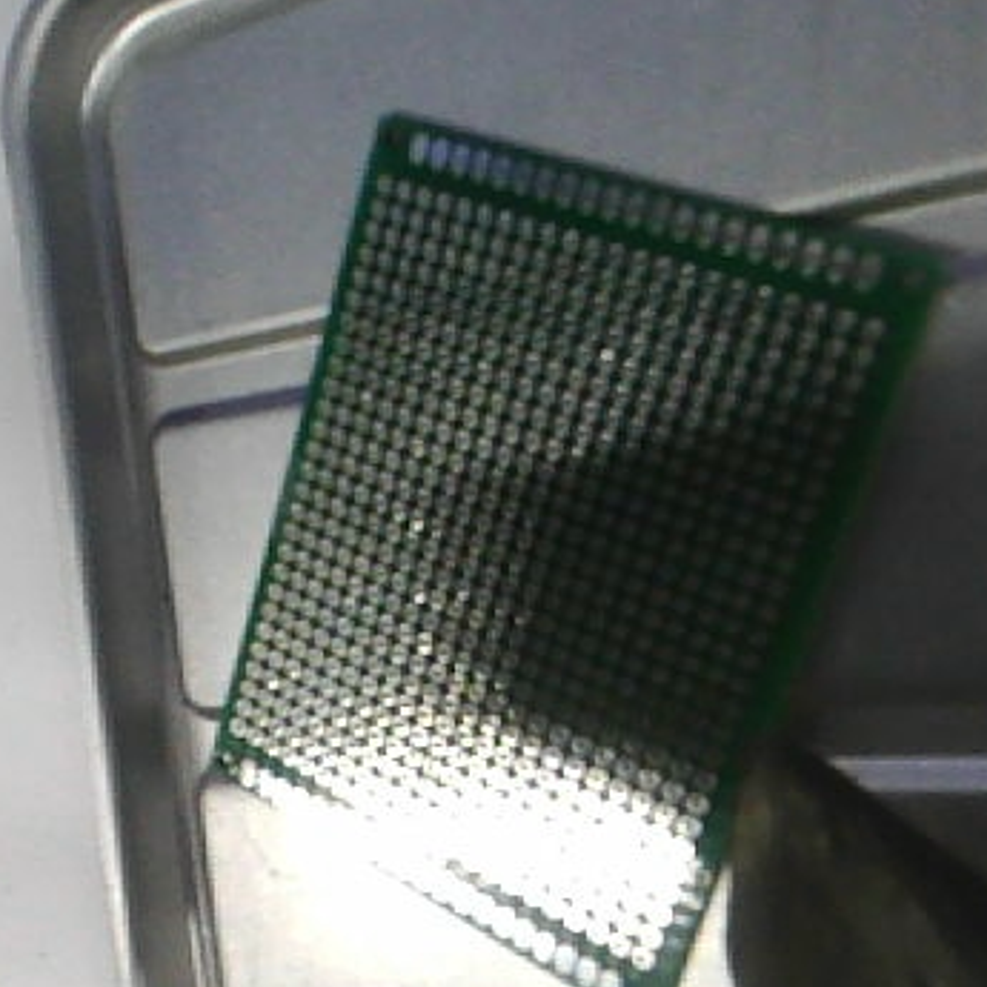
- Nearer to the end effector: the thin green circuit board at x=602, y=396 or the silver tray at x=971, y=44?
= thin green circuit board
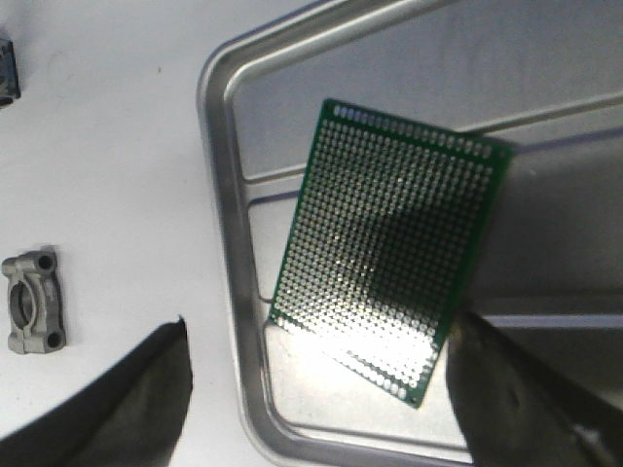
- Nearer to the end effector: the silver tray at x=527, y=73 or the thin green circuit board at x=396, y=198?
= thin green circuit board
